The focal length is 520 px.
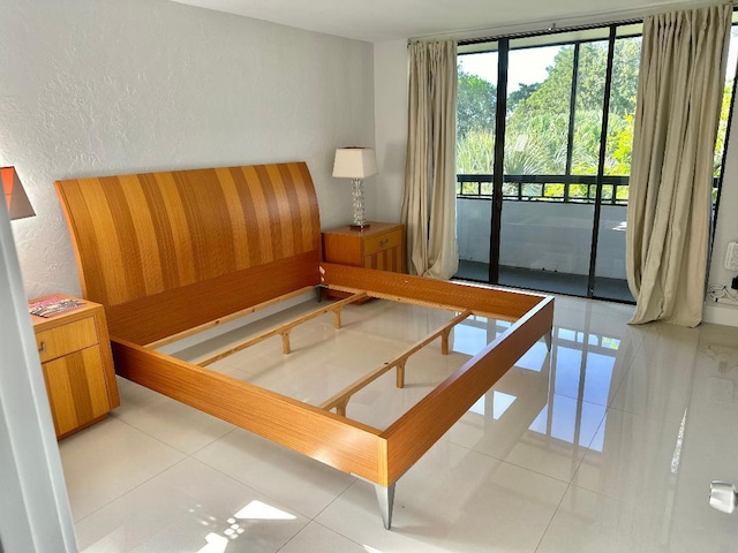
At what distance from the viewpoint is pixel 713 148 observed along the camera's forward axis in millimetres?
3654

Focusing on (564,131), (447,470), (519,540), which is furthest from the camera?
(564,131)

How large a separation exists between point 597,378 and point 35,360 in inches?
126

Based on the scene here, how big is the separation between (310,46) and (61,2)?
2020 millimetres

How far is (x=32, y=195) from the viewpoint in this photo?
283 cm

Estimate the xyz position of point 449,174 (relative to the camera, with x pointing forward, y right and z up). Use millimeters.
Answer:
(4934, 761, 969)

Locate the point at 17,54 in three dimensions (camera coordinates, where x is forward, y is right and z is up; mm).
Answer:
(2688, -1816, 1148)

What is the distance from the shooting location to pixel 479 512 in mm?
2072

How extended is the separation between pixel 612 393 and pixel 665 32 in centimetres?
265

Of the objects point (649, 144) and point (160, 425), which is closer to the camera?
point (160, 425)

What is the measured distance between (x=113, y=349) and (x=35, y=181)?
101cm

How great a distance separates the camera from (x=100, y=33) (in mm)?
3016

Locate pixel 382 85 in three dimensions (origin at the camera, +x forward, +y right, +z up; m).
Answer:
(5.21, 0.13, 1.92)

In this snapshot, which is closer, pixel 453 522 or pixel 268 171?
pixel 453 522

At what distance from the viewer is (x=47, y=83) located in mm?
2830

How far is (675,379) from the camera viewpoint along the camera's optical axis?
3113 mm

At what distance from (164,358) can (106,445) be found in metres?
0.49

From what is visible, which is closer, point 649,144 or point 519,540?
point 519,540

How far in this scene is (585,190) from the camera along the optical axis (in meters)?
4.54

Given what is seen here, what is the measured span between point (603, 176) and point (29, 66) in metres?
4.10

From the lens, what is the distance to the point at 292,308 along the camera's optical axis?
4.57 meters

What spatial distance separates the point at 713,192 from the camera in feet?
12.7

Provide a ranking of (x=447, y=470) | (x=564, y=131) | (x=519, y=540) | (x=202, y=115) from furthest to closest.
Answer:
(x=564, y=131)
(x=202, y=115)
(x=447, y=470)
(x=519, y=540)
